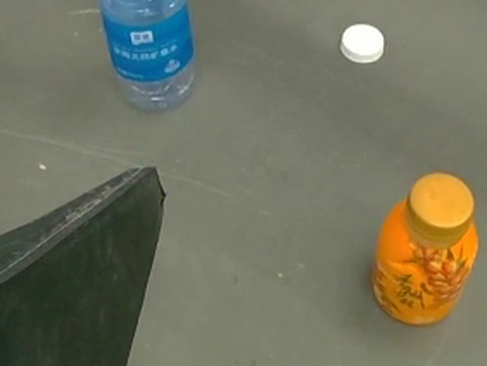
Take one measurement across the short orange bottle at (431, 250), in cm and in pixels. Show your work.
Physical size ≈ 6.0 cm
Opposite edges: (381, 233), (472, 264)
Size in pixels = √((472 - 381)² + (264 - 233)²) = 96 px
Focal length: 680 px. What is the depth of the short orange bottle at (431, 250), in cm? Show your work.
Distance = focal length · physical size / size in pixels = 680 · 6.0 / 96 = 42.5 cm
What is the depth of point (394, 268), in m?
0.428
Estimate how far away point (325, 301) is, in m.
0.477
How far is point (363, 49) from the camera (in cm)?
63.1
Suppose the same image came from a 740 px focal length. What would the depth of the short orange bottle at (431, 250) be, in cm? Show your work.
Distance = focal length · physical size / size in pixels = 740 · 6.0 / 96 = 46.2 cm
